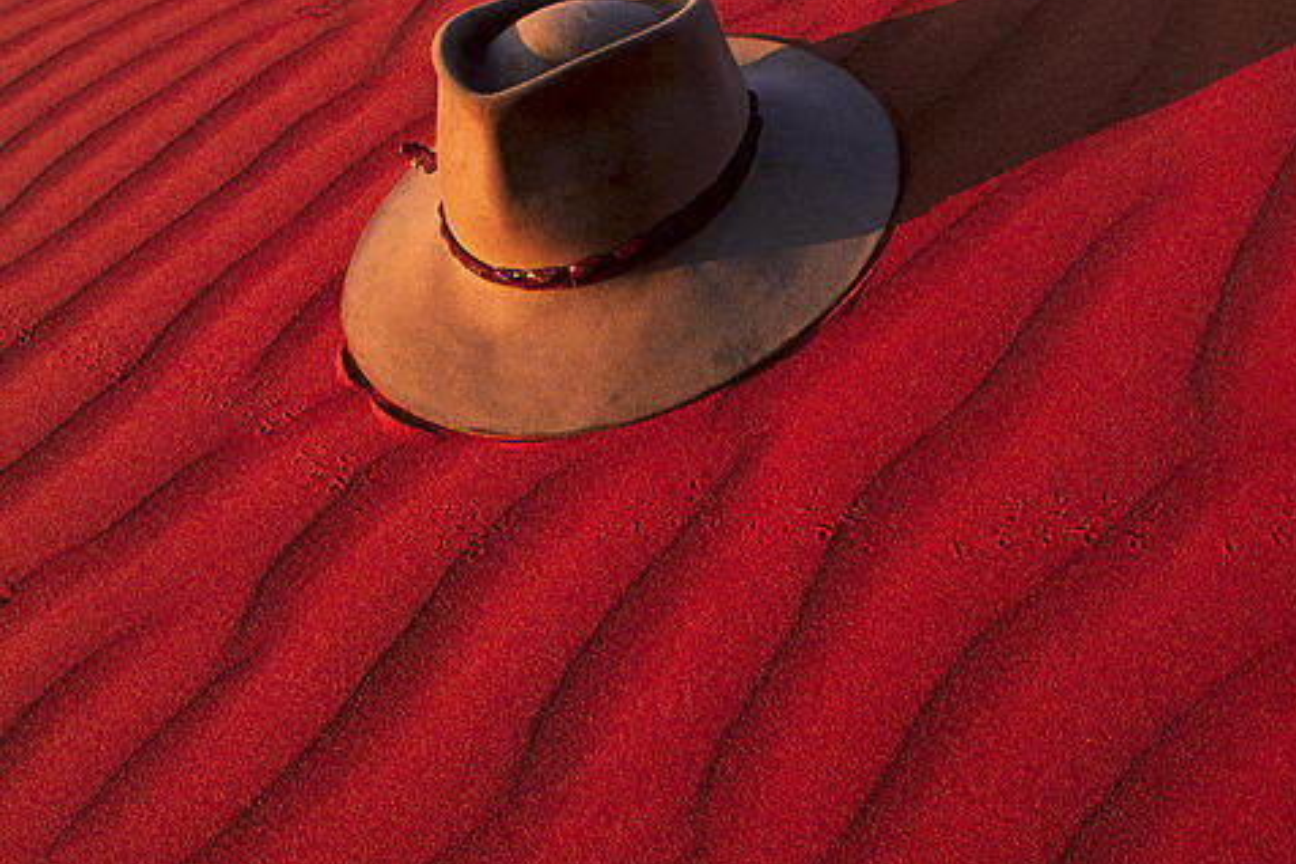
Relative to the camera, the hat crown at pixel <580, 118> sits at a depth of 863 millimeters.
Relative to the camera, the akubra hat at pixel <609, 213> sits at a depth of 899 millimeters.
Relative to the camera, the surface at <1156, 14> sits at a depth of 1077 millimeters.
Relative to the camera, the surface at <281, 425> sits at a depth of 972 millimeters.
